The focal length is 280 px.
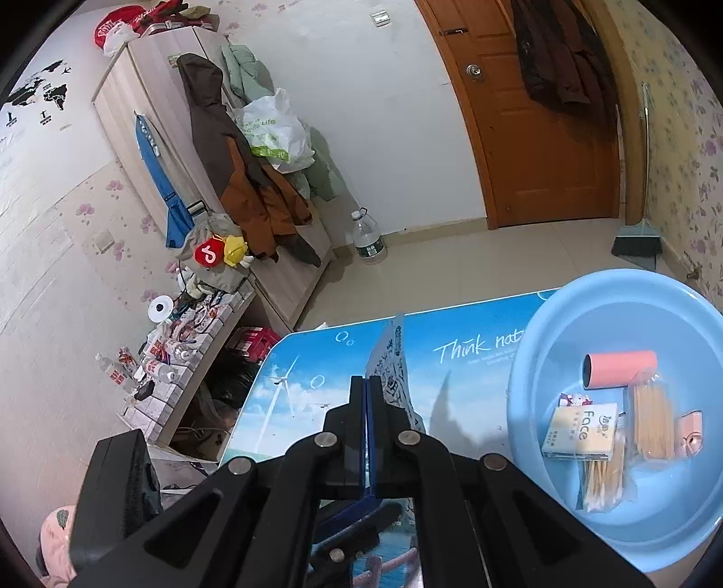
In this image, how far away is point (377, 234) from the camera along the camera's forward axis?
5.187 feet

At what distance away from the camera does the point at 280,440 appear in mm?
301

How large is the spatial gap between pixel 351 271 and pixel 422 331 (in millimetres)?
1334

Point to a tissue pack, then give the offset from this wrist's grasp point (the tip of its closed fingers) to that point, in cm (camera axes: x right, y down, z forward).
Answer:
(581, 430), offset (17.4, 6.0, 2.4)

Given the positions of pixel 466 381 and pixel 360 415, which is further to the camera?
pixel 466 381

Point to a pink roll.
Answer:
[619,369]

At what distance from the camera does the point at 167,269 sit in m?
1.100

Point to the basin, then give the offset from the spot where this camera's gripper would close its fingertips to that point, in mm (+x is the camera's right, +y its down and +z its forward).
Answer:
(533, 335), offset (126, -18, 46)

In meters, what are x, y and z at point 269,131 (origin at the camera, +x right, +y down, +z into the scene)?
(-0.363, -0.693, 0.866)

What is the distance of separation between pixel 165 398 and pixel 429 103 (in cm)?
164.8

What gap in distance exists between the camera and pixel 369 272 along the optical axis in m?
1.574

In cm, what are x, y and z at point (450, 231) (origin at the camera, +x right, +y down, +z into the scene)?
(51.2, -45.5, 151.0)

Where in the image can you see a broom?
(637, 240)

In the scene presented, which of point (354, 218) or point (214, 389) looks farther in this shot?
point (354, 218)

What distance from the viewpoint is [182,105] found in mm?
679

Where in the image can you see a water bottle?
(368, 238)

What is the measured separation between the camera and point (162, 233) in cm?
106.0

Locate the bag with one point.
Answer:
[396,362]

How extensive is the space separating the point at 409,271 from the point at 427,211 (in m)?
0.383

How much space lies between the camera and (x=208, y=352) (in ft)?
2.856

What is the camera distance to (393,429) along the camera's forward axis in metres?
0.086

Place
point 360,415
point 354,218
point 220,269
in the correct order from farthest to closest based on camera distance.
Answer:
point 354,218, point 220,269, point 360,415

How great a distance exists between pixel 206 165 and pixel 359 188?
0.886 m
